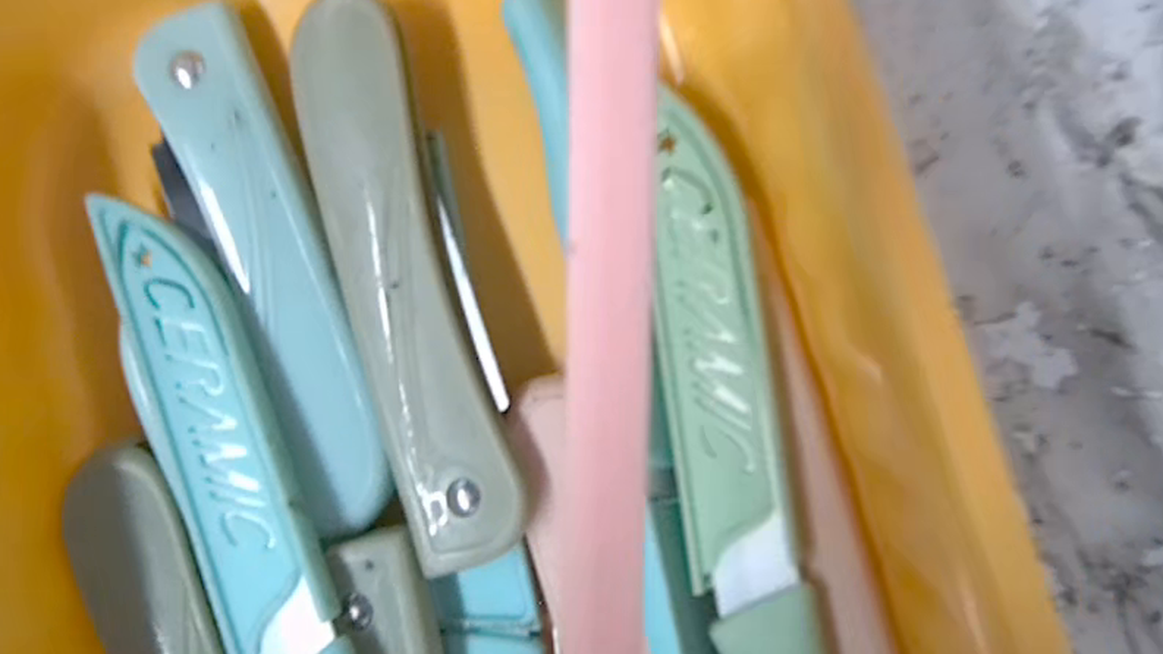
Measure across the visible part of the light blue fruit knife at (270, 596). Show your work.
Real size ≈ 2.2 cm
Endpoints: (215, 616), (329, 575)
Size in pixels = √((329 - 215)² + (616 - 575)²) = 121 px
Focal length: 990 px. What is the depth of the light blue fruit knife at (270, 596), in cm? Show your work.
Distance from the camera = focal length · real size / size in pixels = 990 · 2.2 / 121 = 18.0 cm
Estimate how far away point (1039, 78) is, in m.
0.185
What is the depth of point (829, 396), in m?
0.174
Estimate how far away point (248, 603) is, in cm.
16.9
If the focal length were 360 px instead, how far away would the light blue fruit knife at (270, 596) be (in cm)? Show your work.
Distance from the camera = focal length · real size / size in pixels = 360 · 2.2 / 121 = 6.5 cm
